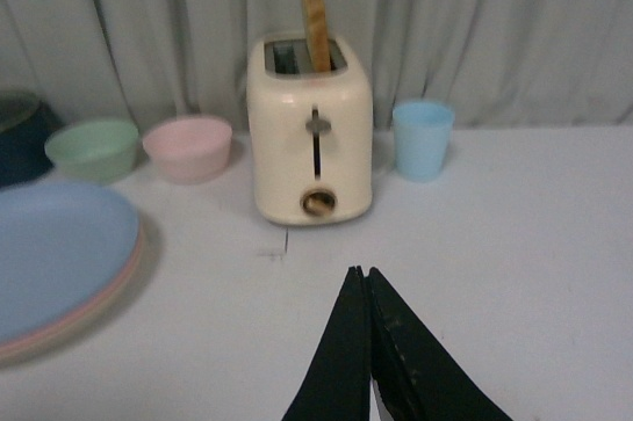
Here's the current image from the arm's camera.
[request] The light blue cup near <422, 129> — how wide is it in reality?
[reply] 64 millimeters
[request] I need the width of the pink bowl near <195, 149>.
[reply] 113 millimeters
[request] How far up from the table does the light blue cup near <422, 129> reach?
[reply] 79 millimeters
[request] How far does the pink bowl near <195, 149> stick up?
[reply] 43 millimeters
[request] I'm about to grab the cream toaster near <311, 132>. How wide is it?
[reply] 124 millimeters
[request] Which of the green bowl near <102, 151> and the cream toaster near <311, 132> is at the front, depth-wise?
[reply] the cream toaster
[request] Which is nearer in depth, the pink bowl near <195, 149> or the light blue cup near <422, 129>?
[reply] the light blue cup
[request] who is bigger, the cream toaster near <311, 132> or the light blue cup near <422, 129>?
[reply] the cream toaster
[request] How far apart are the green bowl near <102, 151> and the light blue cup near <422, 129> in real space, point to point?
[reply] 449 millimeters
